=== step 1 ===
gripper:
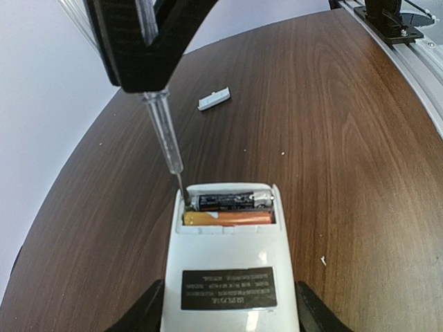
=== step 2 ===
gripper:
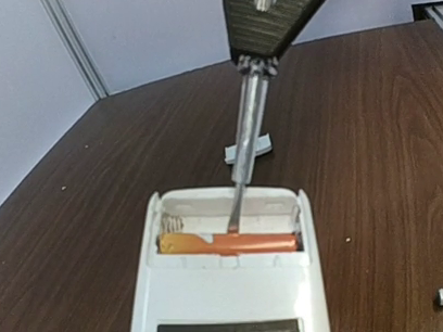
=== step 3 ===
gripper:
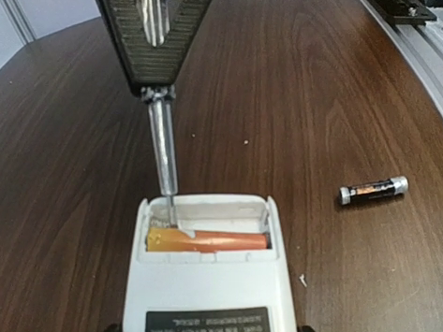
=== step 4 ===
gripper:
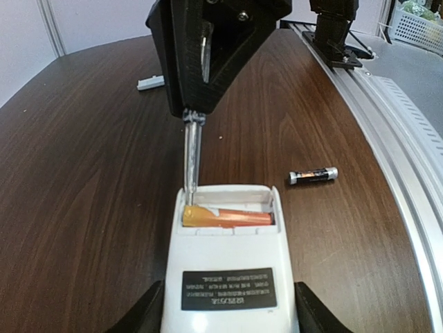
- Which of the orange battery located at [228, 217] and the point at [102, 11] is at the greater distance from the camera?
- the point at [102, 11]
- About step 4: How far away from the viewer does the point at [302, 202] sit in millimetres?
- 170 mm
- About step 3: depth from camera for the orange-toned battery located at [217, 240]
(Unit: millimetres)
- 108 mm
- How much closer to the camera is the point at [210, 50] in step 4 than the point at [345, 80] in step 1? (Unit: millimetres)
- 122 mm
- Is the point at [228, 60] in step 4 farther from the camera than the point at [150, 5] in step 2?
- no
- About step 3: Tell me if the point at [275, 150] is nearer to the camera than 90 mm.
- no
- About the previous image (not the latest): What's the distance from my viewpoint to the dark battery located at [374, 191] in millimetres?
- 164 mm
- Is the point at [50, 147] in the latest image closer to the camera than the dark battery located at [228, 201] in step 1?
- no
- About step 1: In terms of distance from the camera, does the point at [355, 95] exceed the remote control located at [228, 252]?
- yes
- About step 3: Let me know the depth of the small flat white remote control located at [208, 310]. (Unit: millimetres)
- 87 mm
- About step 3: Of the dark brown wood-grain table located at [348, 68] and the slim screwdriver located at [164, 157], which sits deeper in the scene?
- the dark brown wood-grain table
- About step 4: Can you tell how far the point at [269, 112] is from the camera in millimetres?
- 248 mm
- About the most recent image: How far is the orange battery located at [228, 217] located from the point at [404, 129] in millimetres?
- 253 mm
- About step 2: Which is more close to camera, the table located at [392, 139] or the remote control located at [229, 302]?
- the remote control
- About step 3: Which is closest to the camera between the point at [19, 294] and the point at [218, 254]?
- the point at [218, 254]
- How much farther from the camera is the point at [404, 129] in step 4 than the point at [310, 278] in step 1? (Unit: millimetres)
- 87 mm
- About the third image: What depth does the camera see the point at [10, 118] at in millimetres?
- 353 mm
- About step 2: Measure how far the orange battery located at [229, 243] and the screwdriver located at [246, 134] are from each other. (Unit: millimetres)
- 35 mm
